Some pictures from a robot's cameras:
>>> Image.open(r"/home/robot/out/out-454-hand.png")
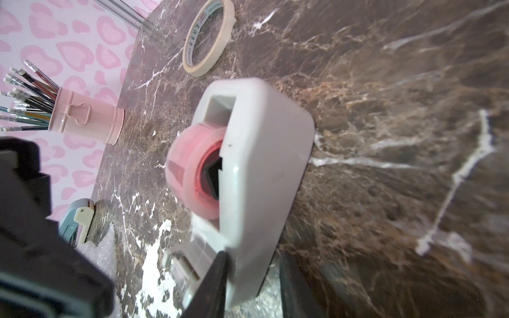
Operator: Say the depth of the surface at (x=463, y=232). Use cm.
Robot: 6.4 centimeters, roughly.
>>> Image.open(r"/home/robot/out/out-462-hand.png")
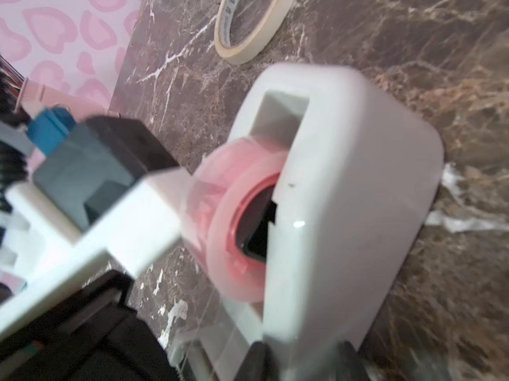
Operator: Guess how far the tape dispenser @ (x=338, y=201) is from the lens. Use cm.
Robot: It's about 7.3 centimeters away.
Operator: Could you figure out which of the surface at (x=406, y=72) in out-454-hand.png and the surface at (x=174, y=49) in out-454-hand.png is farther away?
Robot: The surface at (x=174, y=49) in out-454-hand.png is further away.
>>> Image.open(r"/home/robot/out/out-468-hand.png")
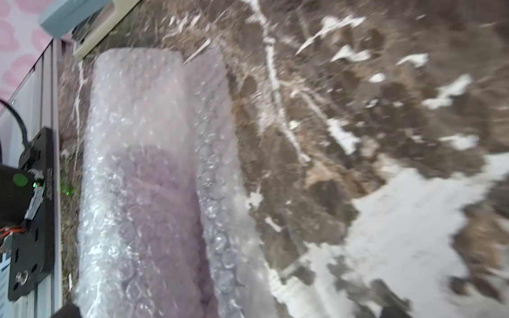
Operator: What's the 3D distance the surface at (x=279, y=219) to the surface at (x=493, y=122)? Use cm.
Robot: I'd say 10.6 centimeters.
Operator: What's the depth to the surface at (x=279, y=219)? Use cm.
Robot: Approximately 17.7 centimeters.
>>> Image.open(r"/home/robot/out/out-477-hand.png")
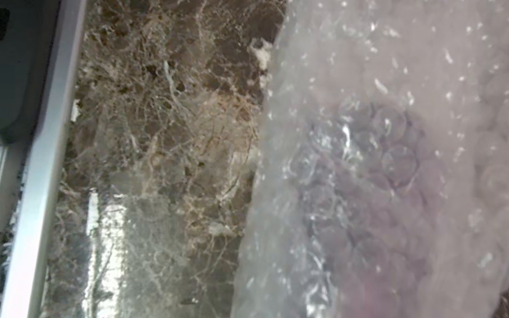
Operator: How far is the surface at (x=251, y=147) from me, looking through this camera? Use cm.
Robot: The surface at (x=251, y=147) sits about 17.6 centimeters away.
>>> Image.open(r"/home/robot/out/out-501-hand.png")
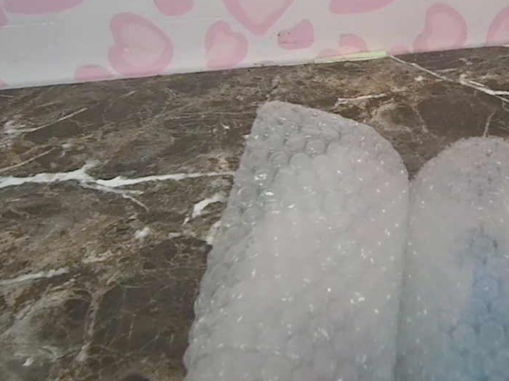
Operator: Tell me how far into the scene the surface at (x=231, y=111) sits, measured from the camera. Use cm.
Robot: Depth: 41.4 centimeters.
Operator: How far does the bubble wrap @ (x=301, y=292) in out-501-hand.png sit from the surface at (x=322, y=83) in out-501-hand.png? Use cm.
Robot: That's roughly 27.4 centimeters.
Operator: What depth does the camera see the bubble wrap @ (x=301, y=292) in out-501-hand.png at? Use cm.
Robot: It's 18.8 centimeters away.
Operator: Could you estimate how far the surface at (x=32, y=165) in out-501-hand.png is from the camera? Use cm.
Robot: Somewhere near 39.8 centimeters.
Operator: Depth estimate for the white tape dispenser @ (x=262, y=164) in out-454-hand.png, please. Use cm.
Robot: The camera is 8.1 centimeters from the white tape dispenser @ (x=262, y=164) in out-454-hand.png.
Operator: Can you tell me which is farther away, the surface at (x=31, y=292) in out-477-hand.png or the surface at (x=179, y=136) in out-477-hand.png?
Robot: The more distant is the surface at (x=179, y=136) in out-477-hand.png.
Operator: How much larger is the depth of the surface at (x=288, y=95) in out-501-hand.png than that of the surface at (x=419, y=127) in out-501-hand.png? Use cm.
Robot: The gap is 5.7 centimeters.
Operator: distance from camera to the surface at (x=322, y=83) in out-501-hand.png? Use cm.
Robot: Close to 42.9 centimeters.
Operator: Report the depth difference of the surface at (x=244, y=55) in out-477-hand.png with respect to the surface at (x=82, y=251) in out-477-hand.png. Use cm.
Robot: Looks like 3.5 centimeters.
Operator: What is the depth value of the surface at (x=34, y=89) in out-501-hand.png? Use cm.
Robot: 47.5 centimeters, roughly.
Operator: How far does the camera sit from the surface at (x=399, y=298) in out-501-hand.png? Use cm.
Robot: Roughly 19.3 centimeters.
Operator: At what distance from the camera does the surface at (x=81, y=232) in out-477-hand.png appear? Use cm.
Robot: The camera is 16.2 centimeters from the surface at (x=81, y=232) in out-477-hand.png.
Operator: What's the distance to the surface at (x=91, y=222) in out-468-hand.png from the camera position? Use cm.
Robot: I'd say 16.3 centimeters.
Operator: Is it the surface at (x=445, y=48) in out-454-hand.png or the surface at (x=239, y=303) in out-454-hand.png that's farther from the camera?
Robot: That's the surface at (x=239, y=303) in out-454-hand.png.
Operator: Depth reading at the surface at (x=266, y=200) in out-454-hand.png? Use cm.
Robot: I'd estimate 8.8 centimeters.
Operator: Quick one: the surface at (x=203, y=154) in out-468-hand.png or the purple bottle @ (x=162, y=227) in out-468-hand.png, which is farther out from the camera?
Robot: The surface at (x=203, y=154) in out-468-hand.png, by depth.
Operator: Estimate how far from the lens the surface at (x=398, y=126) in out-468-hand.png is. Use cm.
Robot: Approximately 15.9 centimeters.
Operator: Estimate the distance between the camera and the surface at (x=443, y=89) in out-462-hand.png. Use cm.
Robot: 9.5 centimeters, roughly.
